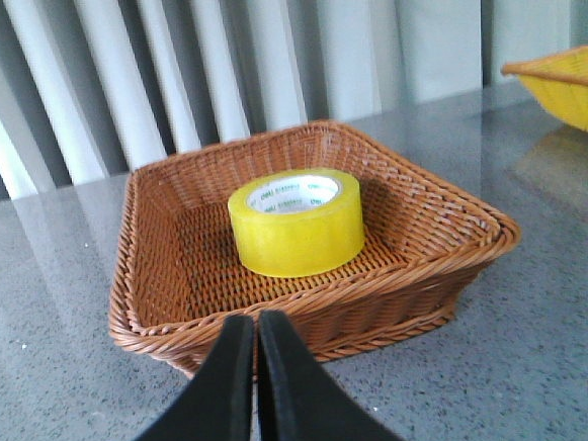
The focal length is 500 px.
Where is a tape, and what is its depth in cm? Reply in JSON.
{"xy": [297, 219], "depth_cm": 36.2}
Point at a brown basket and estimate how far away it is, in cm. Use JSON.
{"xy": [181, 278], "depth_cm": 40.3}
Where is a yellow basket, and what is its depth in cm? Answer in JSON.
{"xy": [555, 78], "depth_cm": 52.6}
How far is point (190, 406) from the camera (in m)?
0.07
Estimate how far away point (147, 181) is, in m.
0.52
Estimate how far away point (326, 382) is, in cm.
8.1
